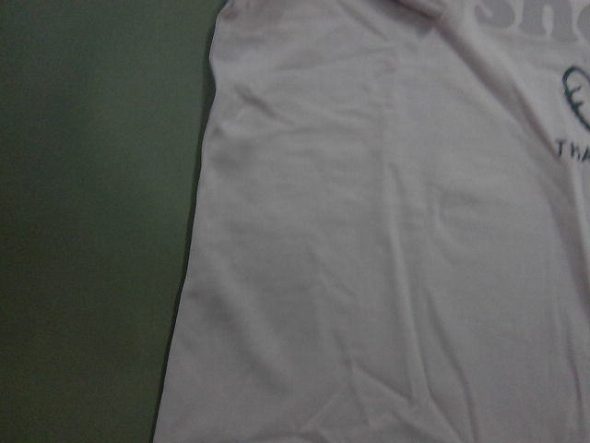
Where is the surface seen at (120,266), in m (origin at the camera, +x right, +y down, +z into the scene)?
(-0.086, 0.021, 0.212)

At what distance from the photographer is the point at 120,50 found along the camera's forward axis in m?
0.221

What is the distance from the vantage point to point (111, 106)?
21.8 centimetres

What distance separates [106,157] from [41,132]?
33 millimetres

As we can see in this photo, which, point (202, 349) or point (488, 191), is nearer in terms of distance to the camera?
point (202, 349)

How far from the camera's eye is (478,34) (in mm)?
251

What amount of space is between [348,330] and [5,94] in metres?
0.208

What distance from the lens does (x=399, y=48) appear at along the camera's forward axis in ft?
0.799

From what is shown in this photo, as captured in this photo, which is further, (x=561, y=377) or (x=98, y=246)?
(x=561, y=377)

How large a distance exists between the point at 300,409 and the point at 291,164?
12.6 cm

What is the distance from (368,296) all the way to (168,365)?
10.7 centimetres

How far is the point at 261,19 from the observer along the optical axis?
0.765 ft

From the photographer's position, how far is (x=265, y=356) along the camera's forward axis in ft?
0.716

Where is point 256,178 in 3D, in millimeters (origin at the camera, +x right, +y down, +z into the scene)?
(-20, -24, 225)

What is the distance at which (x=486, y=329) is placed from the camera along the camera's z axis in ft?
0.769

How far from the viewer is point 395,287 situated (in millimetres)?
228

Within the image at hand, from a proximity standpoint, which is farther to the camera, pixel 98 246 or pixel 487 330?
pixel 487 330

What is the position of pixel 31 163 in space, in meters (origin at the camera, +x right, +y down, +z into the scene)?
(-0.129, -0.029, 0.210)

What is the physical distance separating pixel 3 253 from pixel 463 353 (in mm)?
238

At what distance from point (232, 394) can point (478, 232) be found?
0.158 meters

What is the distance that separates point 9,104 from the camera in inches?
8.29
